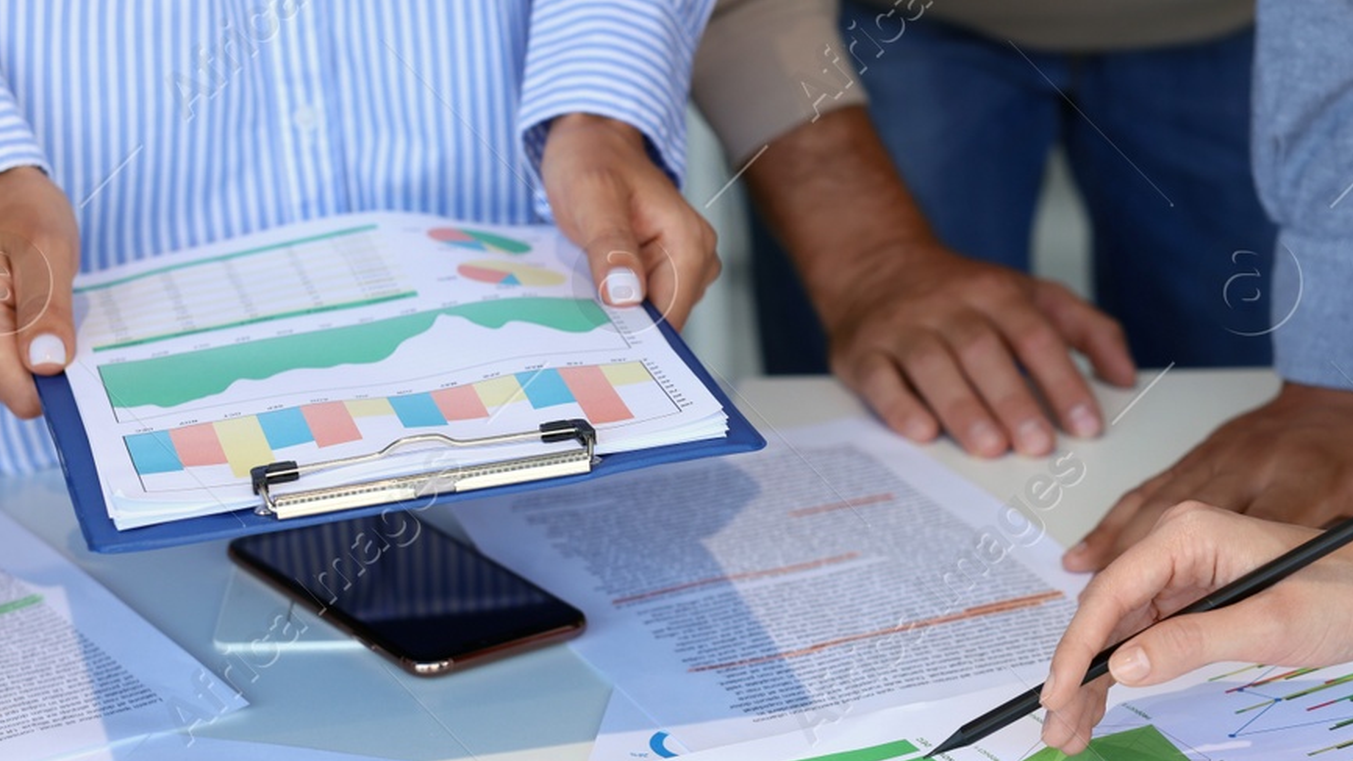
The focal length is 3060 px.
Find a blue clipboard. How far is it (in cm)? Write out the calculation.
Pixel: (271, 524)
Opposite edges: (71, 499), (761, 433)
Size in pixels = √((761 - 71)² + (499 - 433)²) = 693 px
Physical size ≈ 19.8 cm
Distance = focal length × physical size / size in pixels = 3060 × 19.8 / 693 = 87.4 cm
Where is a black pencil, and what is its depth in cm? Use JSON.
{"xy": [1206, 603], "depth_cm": 89.5}
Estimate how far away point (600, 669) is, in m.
0.983
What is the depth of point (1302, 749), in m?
0.914
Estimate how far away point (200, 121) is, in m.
1.148
